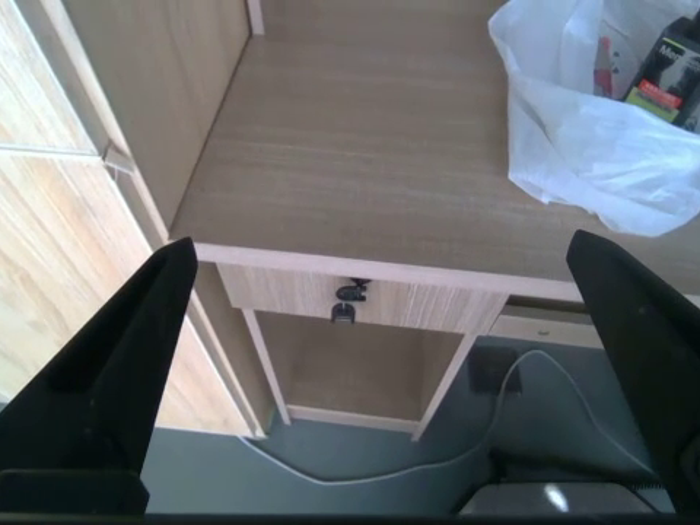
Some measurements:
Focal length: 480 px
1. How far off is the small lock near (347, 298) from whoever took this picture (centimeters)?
45.3
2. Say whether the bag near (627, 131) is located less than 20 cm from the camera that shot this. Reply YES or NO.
NO
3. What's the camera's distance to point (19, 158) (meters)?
0.328
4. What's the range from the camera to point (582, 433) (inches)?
40.0
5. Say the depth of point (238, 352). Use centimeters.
67.6
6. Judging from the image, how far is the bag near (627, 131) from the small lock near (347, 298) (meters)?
0.263
